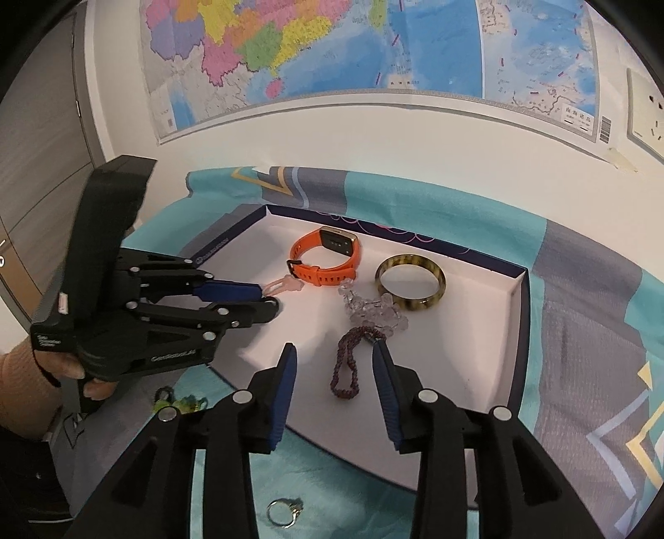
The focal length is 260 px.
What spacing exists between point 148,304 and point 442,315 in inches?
8.17

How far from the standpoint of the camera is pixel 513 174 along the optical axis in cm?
20.6

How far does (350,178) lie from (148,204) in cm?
102.8

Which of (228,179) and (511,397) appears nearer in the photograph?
(511,397)

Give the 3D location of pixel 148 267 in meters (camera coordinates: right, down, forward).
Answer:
(-0.143, -0.015, 0.159)

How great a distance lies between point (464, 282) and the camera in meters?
0.21

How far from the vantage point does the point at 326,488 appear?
0.11m

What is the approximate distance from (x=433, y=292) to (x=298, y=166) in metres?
0.28

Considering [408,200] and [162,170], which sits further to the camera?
[162,170]

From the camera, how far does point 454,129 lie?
0.21 meters

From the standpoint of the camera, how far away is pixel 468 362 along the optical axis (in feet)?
0.51

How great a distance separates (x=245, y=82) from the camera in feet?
0.96

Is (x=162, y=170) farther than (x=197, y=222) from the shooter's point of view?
Yes

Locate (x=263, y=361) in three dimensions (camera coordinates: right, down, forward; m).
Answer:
(-0.052, 0.055, 0.178)

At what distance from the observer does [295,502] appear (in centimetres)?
10.5

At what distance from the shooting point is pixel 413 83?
201mm

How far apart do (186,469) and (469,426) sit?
90 millimetres
